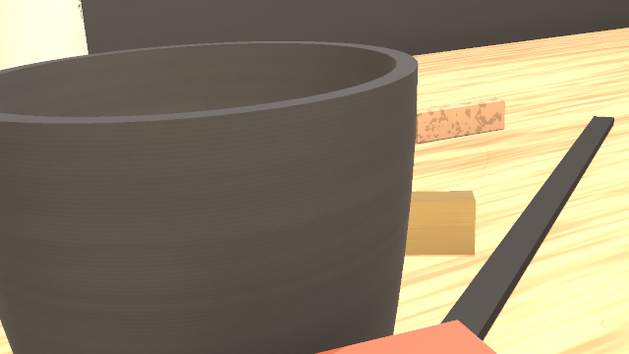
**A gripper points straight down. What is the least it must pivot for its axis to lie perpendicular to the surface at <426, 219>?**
90 degrees

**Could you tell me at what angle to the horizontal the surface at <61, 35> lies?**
90 degrees

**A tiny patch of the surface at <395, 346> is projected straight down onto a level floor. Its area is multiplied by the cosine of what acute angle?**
0 degrees

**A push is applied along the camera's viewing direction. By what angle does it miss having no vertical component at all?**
17 degrees

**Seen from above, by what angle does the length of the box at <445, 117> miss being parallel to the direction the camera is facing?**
68 degrees

